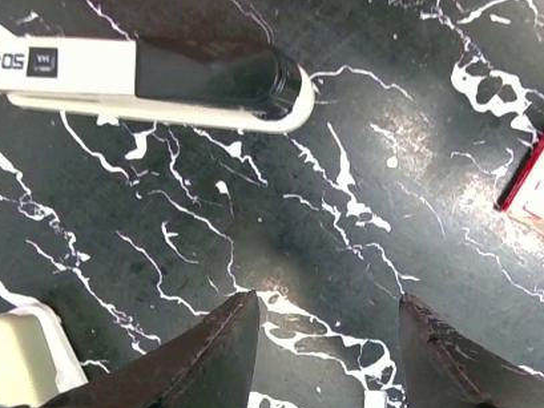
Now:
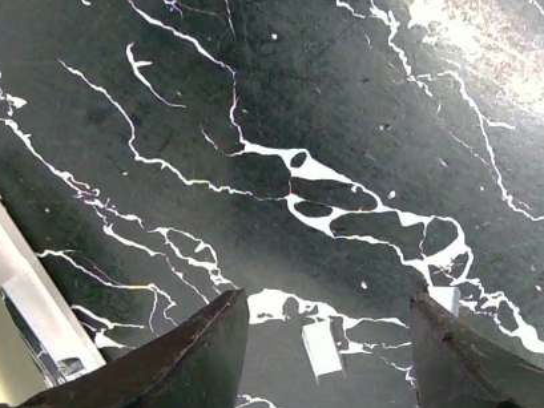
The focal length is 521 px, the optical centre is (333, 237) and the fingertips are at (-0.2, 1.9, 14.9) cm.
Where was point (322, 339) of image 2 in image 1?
out of view
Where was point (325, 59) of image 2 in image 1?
[292, 234]
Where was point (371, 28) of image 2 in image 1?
[322, 216]
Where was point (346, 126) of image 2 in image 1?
[306, 278]
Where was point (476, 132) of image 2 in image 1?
[394, 282]
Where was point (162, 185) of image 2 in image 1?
[178, 315]
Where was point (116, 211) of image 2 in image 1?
[142, 333]
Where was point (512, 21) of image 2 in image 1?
[412, 214]
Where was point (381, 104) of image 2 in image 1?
[329, 263]
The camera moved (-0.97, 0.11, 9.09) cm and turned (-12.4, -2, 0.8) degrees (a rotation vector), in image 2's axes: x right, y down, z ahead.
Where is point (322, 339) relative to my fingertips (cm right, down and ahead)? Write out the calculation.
Match in image 1: out of view, so can't triangulate
Depth: about 22.0 cm
Right of the camera = (x - centre x) * depth / focal length = (322 - 333) * 22.0 / 521 = -0.5 cm
Down from the camera = (y - centre y) * depth / focal length = (339 - 237) * 22.0 / 521 = 4.3 cm
From the fingertips = (right, down, depth) - fingertips = (-0.5, 4.3, 22.0) - (-0.2, 1.9, 14.9) = (-0.3, 2.4, 7.1) cm
Would closing now pinch that exact spot? no
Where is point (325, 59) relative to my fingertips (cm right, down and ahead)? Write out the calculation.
Match in image 1: (292, 234)
Lens distortion: small
With the camera's turn undone = (292, 234) rotated by (12.4, 2, -0.8) degrees = (309, 120)
Parallax in y = 120 - 59 = 61 px
Pixels from centre = 120 - 237 = -117 px
Depth = (focal length * move down - pixels from centre * move ahead) / parallax = (521 * 0.11 - (-117) * 9.09) / 61 = (57.31 - (-1063.53)) / 61 = 1120.84 / 61 = 18.4 cm
Right of the camera = (x - centre x) * depth / focal length = (325 - 333) * 18.4 / 521 = -0.3 cm
Down from the camera = (y - centre y) * depth / focal length = (59 - 237) * 18.4 / 521 = -6.3 cm
From the fingertips = (right, down, depth) - fingertips = (-0.3, -6.3, 18.4) - (-0.2, 1.9, 14.9) = (-0.1, -8.2, 3.5) cm
Would closing now pinch that exact spot? no
